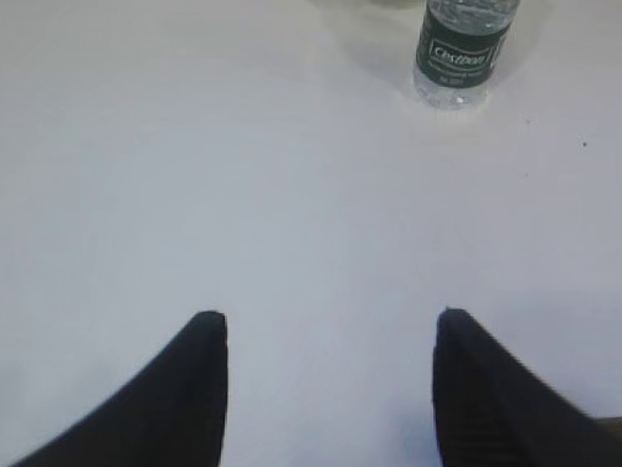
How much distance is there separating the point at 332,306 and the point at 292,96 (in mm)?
181

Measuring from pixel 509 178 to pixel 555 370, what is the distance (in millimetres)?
141

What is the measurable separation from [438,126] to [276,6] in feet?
0.613

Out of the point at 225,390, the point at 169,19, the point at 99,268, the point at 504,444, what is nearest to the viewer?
the point at 504,444

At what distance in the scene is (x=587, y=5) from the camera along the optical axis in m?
0.531

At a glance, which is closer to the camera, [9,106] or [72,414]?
[72,414]

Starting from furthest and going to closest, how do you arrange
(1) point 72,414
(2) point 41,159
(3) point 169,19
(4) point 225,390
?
(3) point 169,19 > (2) point 41,159 > (1) point 72,414 > (4) point 225,390

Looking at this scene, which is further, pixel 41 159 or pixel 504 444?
pixel 41 159

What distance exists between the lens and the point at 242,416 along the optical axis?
371 millimetres

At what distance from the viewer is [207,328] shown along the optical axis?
109mm

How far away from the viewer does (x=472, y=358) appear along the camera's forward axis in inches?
3.84

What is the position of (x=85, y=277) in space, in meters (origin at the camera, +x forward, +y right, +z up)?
(0.414, -0.150, -0.029)

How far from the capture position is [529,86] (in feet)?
1.603

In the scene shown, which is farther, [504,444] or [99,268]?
[99,268]

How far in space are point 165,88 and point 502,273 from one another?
296mm

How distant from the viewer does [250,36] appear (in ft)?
1.697

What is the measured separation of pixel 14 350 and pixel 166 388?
0.345m

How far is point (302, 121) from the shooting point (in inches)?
18.70

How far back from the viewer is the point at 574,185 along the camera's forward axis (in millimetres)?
445

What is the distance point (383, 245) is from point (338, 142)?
0.306 ft

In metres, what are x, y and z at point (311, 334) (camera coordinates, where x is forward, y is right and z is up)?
(0.394, 0.000, -0.064)

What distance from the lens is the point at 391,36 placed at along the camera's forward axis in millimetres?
516

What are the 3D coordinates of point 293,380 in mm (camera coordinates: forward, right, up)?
(380, -11, -89)
